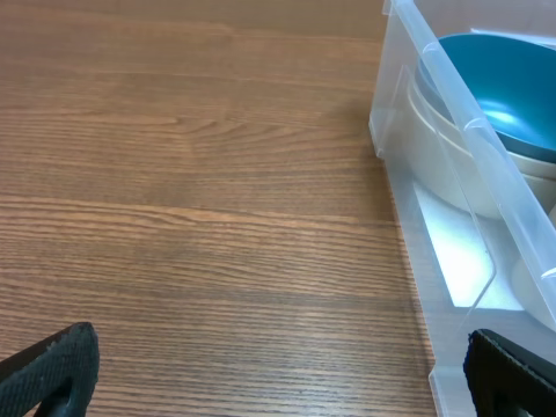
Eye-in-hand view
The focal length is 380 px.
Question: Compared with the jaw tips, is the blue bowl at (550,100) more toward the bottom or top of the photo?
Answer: Top.

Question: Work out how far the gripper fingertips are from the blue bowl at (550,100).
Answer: 14.4 in.

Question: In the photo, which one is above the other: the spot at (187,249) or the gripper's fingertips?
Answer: The spot at (187,249).

